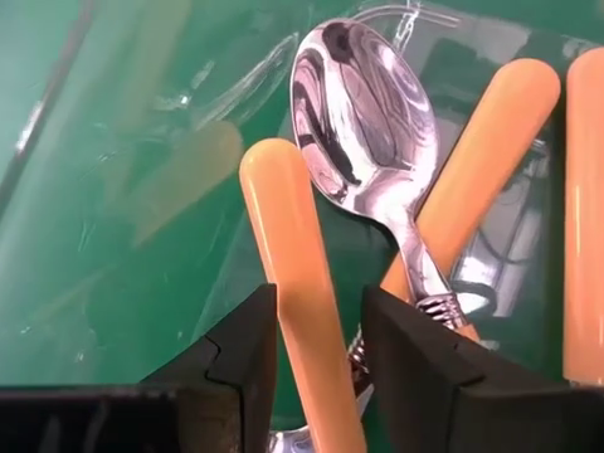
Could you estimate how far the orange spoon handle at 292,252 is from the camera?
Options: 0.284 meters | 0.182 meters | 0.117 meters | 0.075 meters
0.117 meters
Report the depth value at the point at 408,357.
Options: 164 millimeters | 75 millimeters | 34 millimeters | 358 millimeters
75 millimeters
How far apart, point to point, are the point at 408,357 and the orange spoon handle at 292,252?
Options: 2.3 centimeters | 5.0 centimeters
5.0 centimeters
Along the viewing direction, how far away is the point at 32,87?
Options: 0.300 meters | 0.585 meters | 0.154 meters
0.154 meters
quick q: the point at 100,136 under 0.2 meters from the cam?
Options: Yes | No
Yes
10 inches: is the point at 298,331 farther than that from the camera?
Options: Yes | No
No
